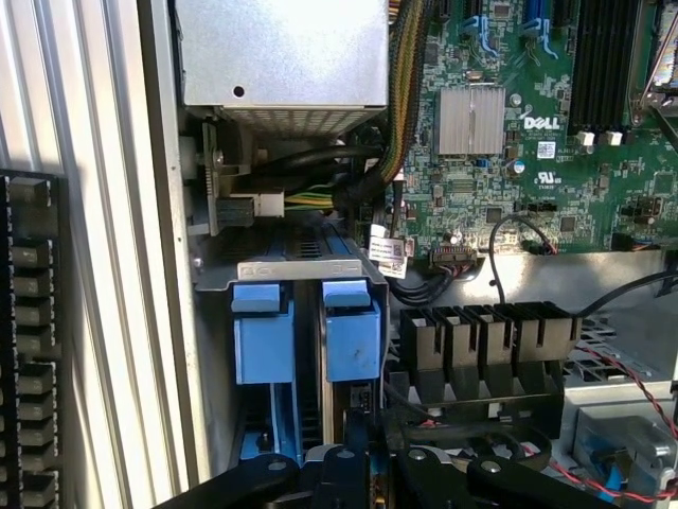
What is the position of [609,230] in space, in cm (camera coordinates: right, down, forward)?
(20.0, -2.1, 30.4)

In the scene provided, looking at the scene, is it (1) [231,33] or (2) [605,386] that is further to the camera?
(2) [605,386]

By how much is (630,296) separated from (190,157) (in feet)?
1.07

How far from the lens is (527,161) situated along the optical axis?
0.28 m

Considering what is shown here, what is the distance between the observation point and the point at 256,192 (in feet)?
0.63

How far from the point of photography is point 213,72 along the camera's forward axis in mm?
121

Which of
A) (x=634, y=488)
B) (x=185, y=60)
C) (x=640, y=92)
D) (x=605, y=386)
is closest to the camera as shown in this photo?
(x=185, y=60)

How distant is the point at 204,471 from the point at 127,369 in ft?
0.67

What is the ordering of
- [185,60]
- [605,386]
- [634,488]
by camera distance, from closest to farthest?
[185,60] < [634,488] < [605,386]

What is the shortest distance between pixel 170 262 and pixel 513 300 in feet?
0.88

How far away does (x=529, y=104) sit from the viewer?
27.7 cm

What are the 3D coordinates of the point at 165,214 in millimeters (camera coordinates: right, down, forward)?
(-52, -13, 126)

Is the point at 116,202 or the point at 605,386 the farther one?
the point at 116,202

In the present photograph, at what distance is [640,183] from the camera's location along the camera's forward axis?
0.30m

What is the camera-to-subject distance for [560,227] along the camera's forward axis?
299 mm

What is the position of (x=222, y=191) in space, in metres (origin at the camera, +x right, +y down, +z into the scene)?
(-0.045, -0.026, 0.161)

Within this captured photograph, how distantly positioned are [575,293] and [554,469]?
14.3cm

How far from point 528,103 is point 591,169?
6.8 cm

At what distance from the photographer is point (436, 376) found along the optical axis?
229 millimetres

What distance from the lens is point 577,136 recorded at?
27.3 cm

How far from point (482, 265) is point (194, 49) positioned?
0.820 ft

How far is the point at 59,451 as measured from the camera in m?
0.29

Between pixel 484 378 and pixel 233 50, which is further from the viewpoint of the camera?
pixel 484 378
